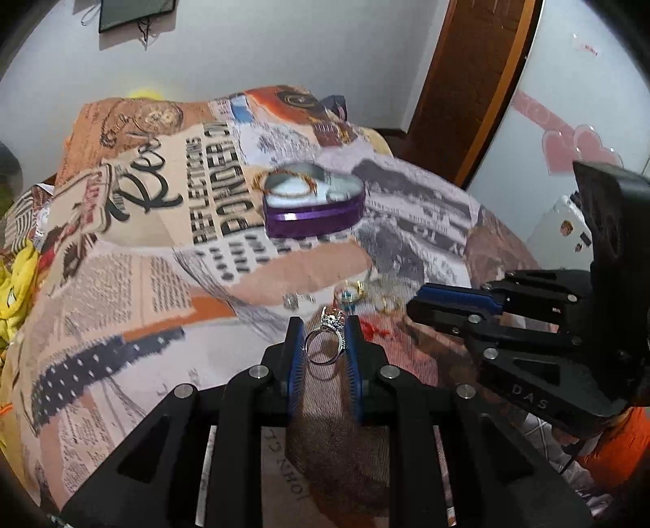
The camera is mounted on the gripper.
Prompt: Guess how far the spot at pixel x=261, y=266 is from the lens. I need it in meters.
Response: It's roughly 0.192 m from the lens.

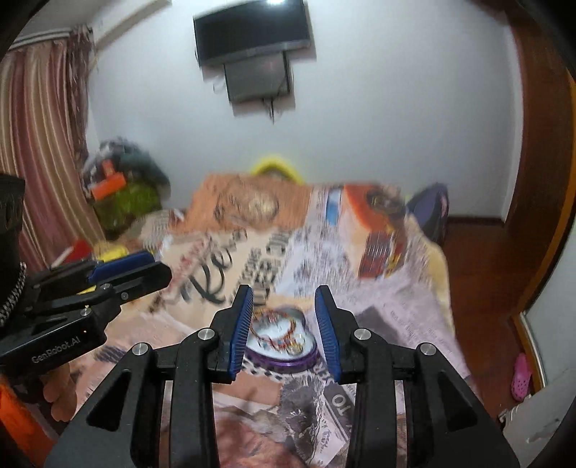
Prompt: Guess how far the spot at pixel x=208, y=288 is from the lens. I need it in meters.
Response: It's roughly 0.405 m from the lens.

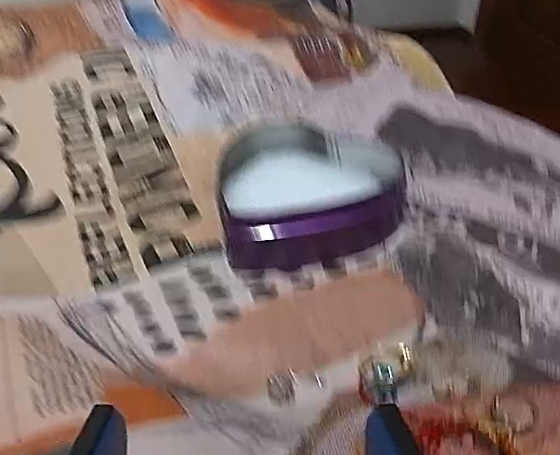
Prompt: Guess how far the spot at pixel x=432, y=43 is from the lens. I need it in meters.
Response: It's roughly 2.098 m from the lens.

